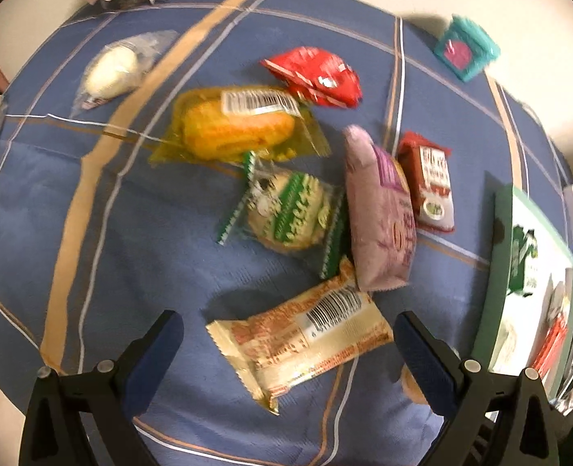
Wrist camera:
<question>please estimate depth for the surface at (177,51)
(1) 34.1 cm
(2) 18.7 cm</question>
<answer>(2) 18.7 cm</answer>
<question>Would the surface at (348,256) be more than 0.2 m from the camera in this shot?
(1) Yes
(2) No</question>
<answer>(2) No</answer>
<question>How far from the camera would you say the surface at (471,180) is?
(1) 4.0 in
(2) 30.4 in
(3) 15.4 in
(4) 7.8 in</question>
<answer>(4) 7.8 in</answer>
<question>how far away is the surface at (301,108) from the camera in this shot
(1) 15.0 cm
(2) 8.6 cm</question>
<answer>(1) 15.0 cm</answer>
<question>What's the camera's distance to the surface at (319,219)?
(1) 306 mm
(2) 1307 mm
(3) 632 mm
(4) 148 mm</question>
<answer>(4) 148 mm</answer>
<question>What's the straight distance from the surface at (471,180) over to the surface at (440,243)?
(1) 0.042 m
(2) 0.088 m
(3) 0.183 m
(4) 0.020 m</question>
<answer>(2) 0.088 m</answer>
